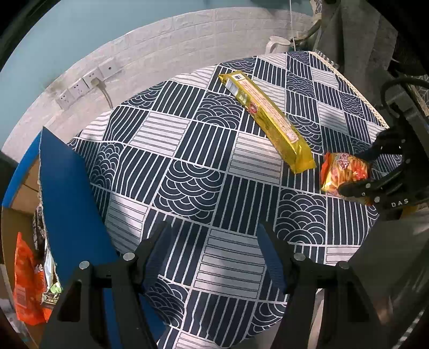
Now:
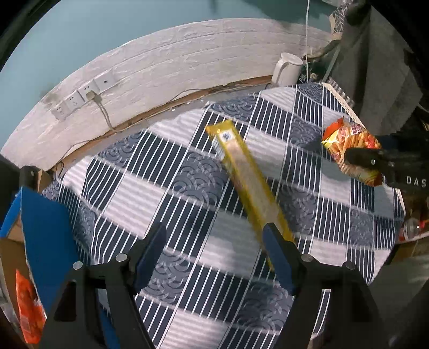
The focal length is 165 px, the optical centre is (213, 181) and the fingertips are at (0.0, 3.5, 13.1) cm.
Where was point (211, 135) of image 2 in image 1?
[224, 80]
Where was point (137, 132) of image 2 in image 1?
[159, 83]
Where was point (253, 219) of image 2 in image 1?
[271, 135]
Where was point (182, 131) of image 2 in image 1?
[200, 79]
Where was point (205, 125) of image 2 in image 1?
[218, 74]
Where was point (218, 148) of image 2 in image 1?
[232, 87]
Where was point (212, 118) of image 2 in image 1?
[223, 70]
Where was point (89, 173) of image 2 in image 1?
[113, 117]
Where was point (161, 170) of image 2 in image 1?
[184, 105]
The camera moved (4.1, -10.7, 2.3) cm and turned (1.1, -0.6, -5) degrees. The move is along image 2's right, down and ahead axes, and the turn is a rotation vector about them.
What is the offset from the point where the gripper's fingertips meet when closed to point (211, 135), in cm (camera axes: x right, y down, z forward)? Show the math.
In image 1: (224, 80)
Lens distortion: too large to triangulate
Depth by eye ≈ 23.6 cm
Right of the camera = (x - centre x) * depth / focal length = (211 - 213) * 23.6 / 165 = -0.3 cm
Down from the camera = (y - centre y) * depth / focal length = (135 - 181) * 23.6 / 165 = -6.6 cm
From the fingertips = (right, down, depth) - fingertips = (-0.3, -6.6, 23.6) - (0.0, 3.5, 13.1) = (-0.3, -10.1, 10.5) cm
Between the fingers? no
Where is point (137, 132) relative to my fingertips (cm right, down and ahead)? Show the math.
In image 1: (159, 83)
Lens distortion: too large to triangulate
Depth by eye ≈ 23.7 cm
Right of the camera ≈ -12.2 cm
Down from the camera ≈ -7.9 cm
From the fingertips = (right, down, depth) - fingertips = (-12.2, -7.9, 23.7) - (0.0, 3.5, 13.1) = (-12.2, -11.4, 10.6) cm
Between the fingers? no
